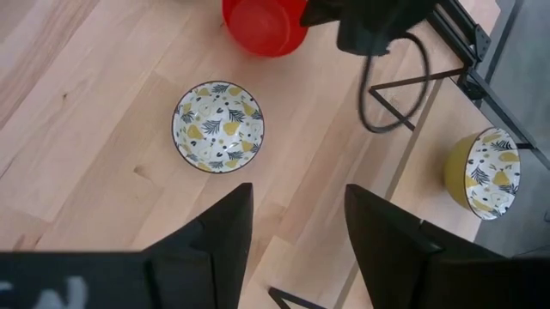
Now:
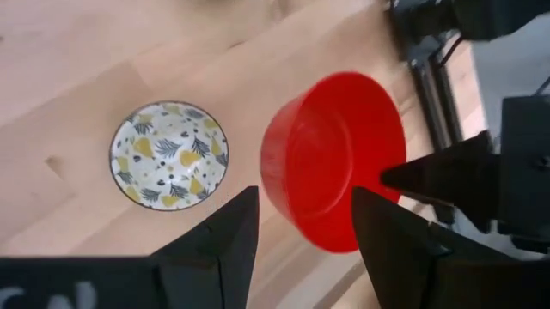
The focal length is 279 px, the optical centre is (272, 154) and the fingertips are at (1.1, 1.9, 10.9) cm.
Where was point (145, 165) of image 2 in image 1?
[201, 145]
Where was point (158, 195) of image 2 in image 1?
[221, 163]
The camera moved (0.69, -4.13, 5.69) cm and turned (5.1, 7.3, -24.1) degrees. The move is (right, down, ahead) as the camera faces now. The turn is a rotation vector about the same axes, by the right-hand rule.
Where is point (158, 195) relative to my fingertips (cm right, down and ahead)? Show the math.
Same point in image 1: (221, 163)
Lens distortion: small
With the camera's turn undone = (221, 163) rotated by (-5.1, -7.3, 24.1) degrees = (180, 158)
Shift in y = 158 − 195 = -37 px
Pixels from centre = 158 − 154 = 4 px
Depth = (focal length × move down − pixels from centre × move ahead) ÷ shift = (279 × (-4.13) − 4 × 5.69) ÷ (-37) = (-1152.27 − 22.76) ÷ (-37) = -1175.03 ÷ (-37) = 31.8 cm
Right of the camera = (x − centre x) × depth ÷ focal length = (158 − 272) × 31.8 ÷ 279 = -13.0 cm
Down from the camera = (y − centre y) × depth ÷ focal length = (195 − 154) × 31.8 ÷ 279 = 4.7 cm
From the fingertips = (right, down, depth) − fingertips = (-13.0, 4.7, 31.8) − (1.1, 1.9, 10.9) = (-14.1, 2.8, 20.9) cm
Is that point where the fingertips would close? no
